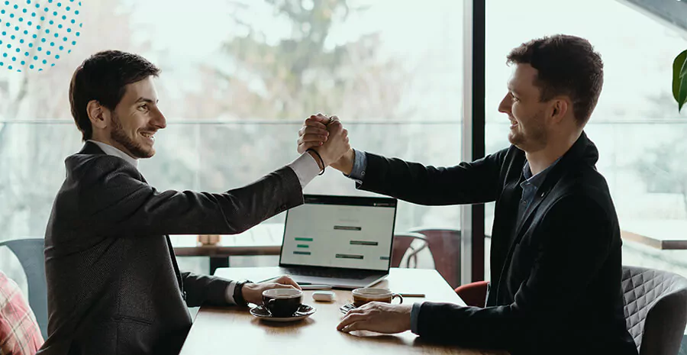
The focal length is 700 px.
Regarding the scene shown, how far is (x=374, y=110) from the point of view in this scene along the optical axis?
3.59m

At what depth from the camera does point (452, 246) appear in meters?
3.68

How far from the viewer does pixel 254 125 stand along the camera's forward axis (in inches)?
141

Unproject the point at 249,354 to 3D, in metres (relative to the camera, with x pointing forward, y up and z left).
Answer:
(1.47, -0.37, 0.20)

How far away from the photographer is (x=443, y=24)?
355 cm

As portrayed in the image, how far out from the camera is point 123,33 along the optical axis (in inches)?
136

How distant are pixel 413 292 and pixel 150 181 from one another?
1.97 metres

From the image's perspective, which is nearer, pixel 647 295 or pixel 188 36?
pixel 647 295

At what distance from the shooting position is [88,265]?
68.4 inches

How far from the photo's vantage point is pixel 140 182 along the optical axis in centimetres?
178

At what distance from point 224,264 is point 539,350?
2.25m

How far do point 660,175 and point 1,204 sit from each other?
10.6 ft

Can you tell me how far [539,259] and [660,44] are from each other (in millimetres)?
2064

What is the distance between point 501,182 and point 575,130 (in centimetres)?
38

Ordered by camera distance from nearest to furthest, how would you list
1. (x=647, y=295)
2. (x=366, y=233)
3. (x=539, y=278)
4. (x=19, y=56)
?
(x=539, y=278) < (x=647, y=295) < (x=366, y=233) < (x=19, y=56)

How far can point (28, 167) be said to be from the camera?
3508mm

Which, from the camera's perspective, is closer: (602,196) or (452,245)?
(602,196)

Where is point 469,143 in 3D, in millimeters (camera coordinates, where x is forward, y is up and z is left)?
(3520, 173, -632)

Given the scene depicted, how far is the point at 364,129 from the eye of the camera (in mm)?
3605

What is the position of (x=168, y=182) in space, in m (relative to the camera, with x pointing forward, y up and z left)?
(3.60, -0.03, 0.90)

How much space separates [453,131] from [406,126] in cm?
25

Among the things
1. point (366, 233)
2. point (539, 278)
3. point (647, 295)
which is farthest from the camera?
point (366, 233)

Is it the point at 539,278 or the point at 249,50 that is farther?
the point at 249,50
